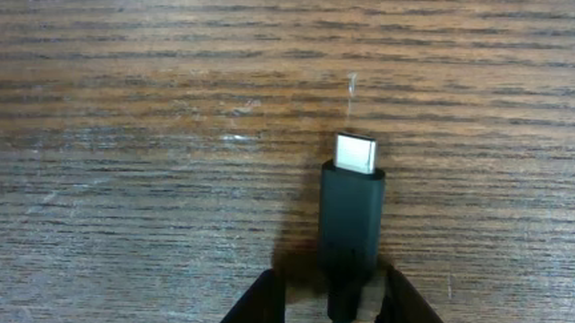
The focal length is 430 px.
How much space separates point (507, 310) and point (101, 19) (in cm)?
10.5

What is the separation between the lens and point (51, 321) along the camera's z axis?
11.7cm

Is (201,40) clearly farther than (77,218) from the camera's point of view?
No

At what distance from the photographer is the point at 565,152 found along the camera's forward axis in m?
0.079

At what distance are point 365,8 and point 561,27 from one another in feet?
0.116

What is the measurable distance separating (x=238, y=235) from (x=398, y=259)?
0.036 m

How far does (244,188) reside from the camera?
0.307 ft

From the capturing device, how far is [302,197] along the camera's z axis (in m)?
0.092

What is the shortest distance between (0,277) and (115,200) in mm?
40

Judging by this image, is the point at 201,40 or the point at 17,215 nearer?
the point at 201,40

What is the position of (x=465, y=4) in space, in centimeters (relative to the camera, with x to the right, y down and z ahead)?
(3.2, -2.8, 7.2)

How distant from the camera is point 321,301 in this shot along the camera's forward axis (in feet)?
0.333

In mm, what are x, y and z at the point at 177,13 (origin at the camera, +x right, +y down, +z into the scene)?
(-20, -28, 82)

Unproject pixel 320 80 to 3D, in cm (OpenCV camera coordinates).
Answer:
(0.6, -1.6, 8.2)

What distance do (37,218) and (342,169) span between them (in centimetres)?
7.1

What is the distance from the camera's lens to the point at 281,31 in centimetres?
7.9

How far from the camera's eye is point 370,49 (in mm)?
78

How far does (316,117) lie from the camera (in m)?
0.085

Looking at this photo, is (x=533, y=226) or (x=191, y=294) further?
(x=191, y=294)

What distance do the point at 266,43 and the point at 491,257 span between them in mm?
65

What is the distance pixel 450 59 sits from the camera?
0.076 m
